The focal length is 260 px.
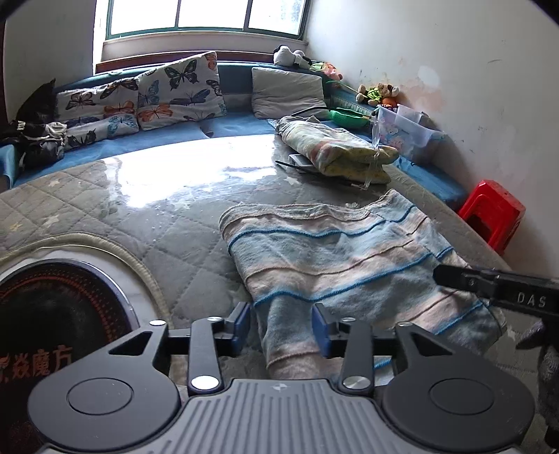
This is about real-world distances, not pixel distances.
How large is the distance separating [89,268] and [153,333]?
18.0 centimetres

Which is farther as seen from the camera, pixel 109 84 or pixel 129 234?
pixel 109 84

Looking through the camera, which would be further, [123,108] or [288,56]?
[288,56]

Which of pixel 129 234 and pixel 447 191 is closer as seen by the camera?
pixel 129 234

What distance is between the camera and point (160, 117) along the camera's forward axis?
1321 mm

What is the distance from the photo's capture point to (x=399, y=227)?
247 millimetres

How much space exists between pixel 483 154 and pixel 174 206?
1721 mm

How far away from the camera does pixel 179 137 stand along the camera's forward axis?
1.225 meters

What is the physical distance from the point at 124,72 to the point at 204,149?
1.553 metres

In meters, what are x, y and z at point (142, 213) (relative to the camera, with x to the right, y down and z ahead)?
(-0.158, -0.036, 0.263)

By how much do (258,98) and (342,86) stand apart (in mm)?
791

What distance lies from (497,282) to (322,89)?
2.123m

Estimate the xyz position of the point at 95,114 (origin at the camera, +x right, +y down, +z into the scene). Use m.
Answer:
(-1.138, -0.800, 1.126)

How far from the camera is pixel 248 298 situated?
206 millimetres

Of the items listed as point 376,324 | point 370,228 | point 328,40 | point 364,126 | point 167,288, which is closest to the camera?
point 376,324

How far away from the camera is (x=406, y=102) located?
5.078ft

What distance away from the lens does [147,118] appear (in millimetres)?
1289

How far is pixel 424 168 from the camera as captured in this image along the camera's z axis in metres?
1.377

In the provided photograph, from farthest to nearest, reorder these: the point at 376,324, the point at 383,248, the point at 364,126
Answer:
the point at 364,126 > the point at 383,248 > the point at 376,324

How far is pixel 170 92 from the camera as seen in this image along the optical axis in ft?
4.373

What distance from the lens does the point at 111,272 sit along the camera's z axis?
20.3 centimetres

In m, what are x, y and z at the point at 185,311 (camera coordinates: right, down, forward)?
(-0.075, 0.052, 0.189)

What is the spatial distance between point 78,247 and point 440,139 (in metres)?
1.812
